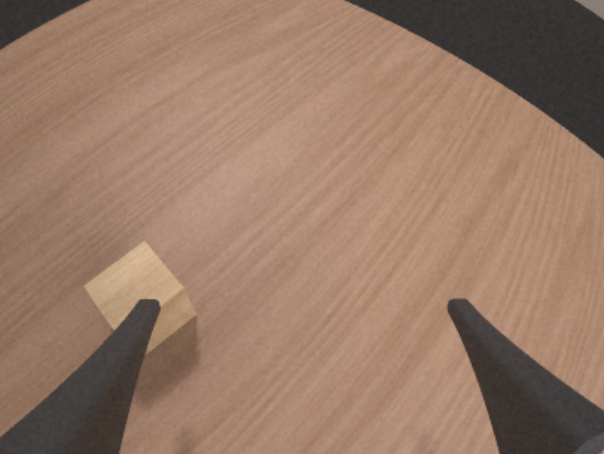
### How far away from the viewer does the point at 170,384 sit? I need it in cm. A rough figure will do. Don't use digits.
Sixteen centimetres.

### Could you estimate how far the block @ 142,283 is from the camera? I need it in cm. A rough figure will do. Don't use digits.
Fourteen centimetres.

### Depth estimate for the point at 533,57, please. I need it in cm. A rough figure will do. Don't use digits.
One hundred seventy-eight centimetres.

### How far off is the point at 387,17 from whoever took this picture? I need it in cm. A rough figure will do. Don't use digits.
One hundred seventy-three centimetres.

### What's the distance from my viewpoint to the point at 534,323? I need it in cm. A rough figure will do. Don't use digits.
Nineteen centimetres.

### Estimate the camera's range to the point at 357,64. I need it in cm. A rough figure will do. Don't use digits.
Twenty-nine centimetres.

